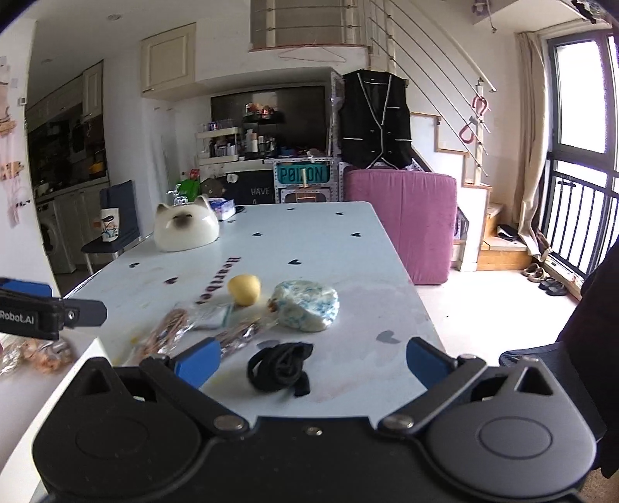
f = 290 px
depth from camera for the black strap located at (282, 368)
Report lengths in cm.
~27.2 centimeters.
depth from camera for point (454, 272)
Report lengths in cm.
~207.3 centimeters.
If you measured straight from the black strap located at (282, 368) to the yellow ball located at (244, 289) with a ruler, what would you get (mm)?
~176 millimeters.
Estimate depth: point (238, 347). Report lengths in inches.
~13.0 inches.
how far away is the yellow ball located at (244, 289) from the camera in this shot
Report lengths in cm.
~41.8 centimeters.
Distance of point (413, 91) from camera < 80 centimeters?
No.
